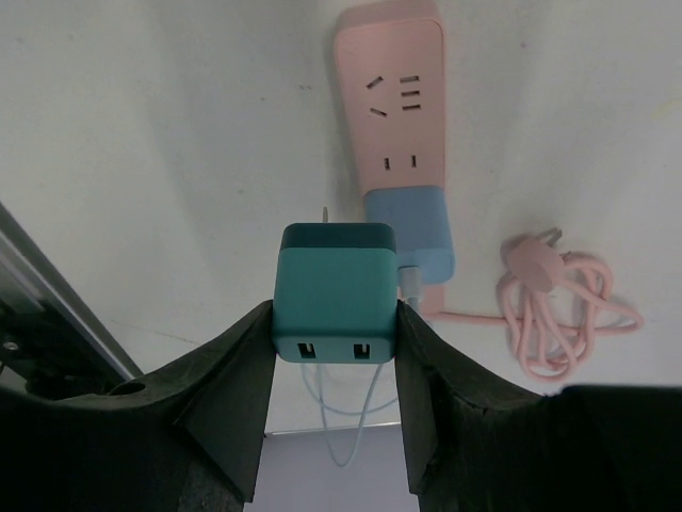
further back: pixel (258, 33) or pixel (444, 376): pixel (258, 33)
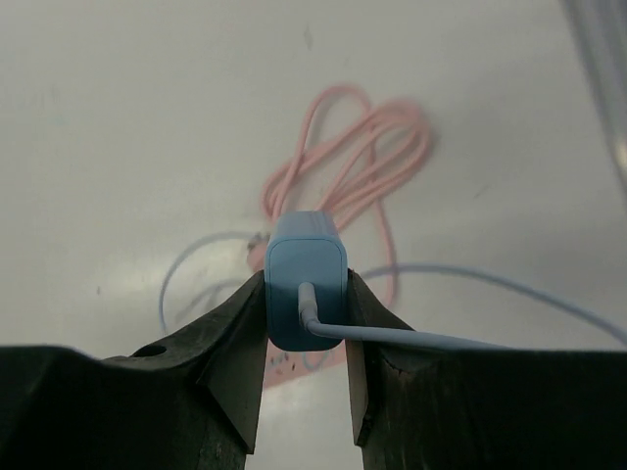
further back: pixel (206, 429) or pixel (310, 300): pixel (310, 300)
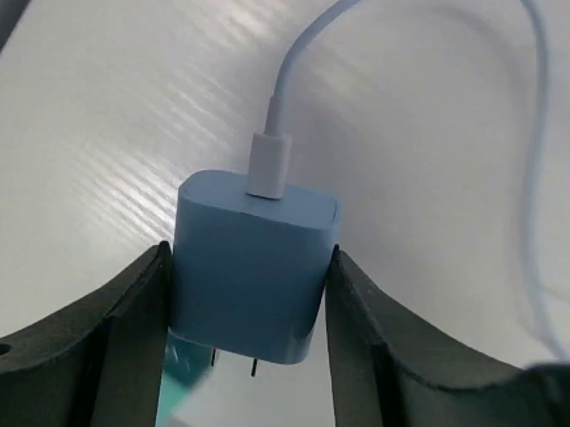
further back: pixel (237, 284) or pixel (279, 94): pixel (279, 94)
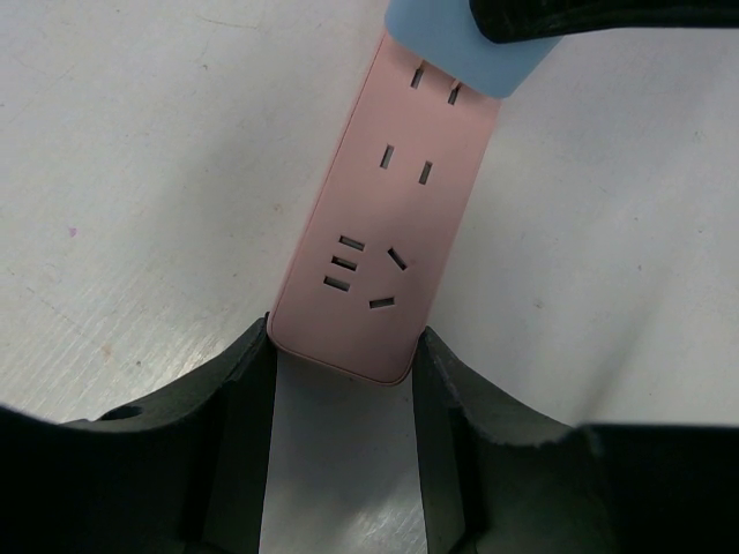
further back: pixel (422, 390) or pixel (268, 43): pixel (268, 43)
